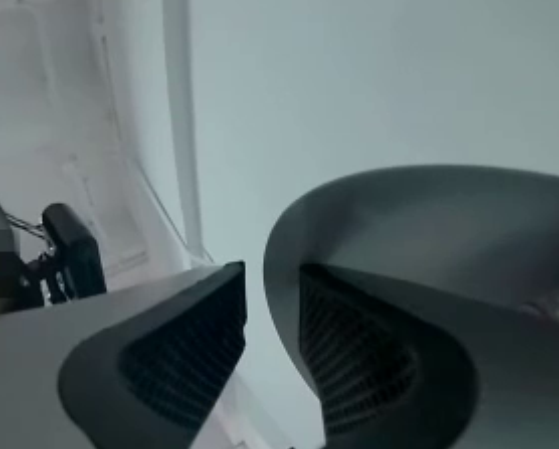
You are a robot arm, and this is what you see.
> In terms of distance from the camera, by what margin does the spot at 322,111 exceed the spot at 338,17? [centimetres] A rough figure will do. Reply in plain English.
The distance from the camera to the spot at 322,111 exceeds that to the spot at 338,17 by 10 cm.
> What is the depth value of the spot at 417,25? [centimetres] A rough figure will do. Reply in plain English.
The depth of the spot at 417,25 is 24 cm.
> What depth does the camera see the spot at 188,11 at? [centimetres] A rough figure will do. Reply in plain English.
The camera is separated from the spot at 188,11 by 58 cm.
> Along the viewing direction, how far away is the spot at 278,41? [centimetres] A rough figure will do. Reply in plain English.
The depth of the spot at 278,41 is 40 cm.
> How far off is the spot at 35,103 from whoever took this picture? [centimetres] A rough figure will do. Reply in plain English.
The camera sees the spot at 35,103 at a depth of 125 cm.
